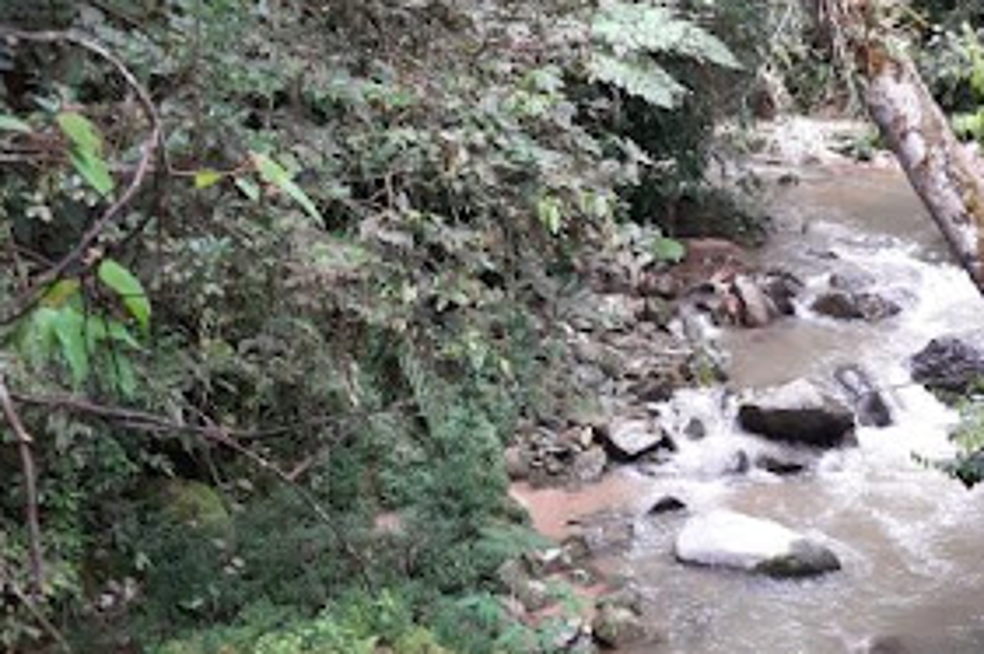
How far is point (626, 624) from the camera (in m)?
7.207
